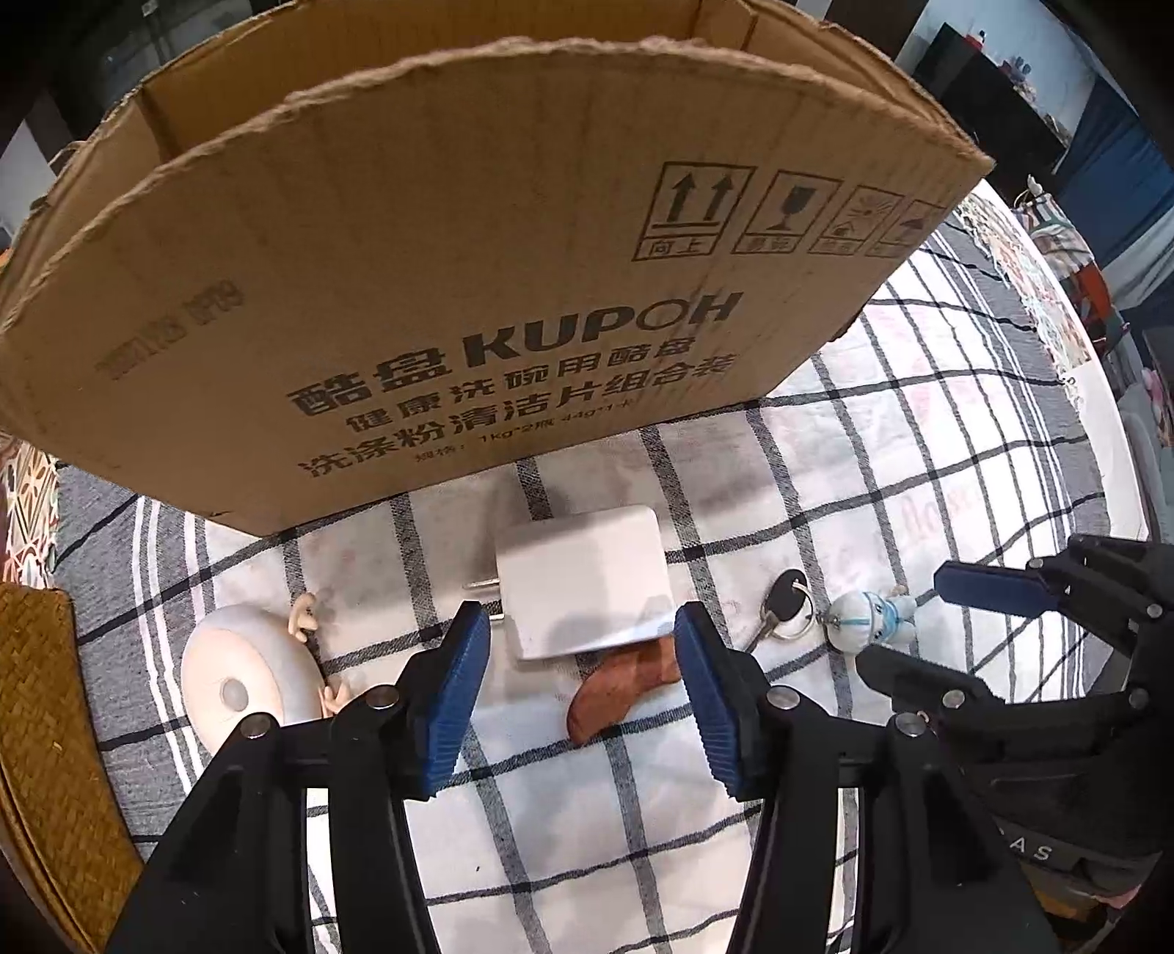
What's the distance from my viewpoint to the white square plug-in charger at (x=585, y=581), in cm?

14.0 cm

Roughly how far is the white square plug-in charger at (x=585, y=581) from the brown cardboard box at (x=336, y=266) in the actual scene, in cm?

11.2 cm

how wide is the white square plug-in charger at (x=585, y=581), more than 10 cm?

No

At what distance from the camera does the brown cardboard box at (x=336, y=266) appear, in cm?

5.1 cm

